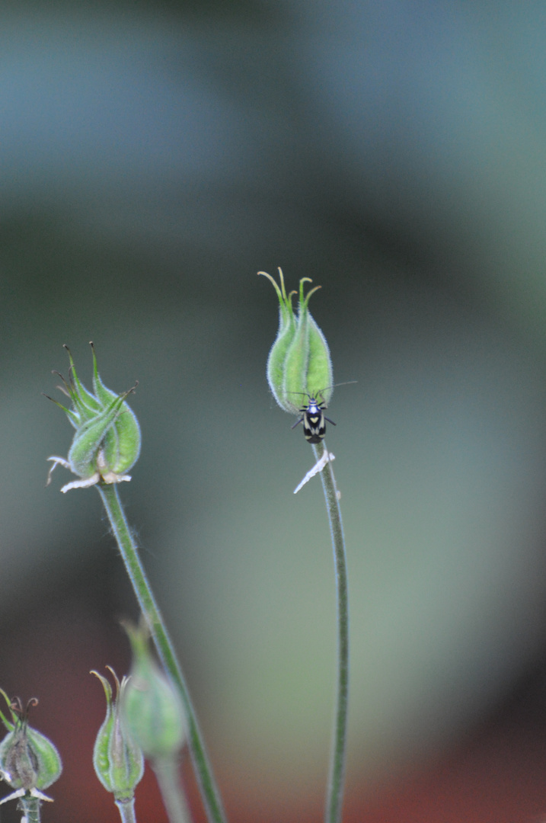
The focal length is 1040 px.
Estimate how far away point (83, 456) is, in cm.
13.8
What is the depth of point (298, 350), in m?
0.147
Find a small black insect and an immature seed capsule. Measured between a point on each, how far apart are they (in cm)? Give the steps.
Small black insect: at (316, 417), depth ~ 14.0 cm
Immature seed capsule: at (99, 432), depth ~ 13.9 cm
Gap in the image plane ~ 2.9 cm
Depth gap = 14.0 - 13.9 = 0.1 cm
Distance = sqrt(gap in the image plane**2 + depth gap**2) = sqrt(2.9**2 + 0.1**2) = 2.9 cm
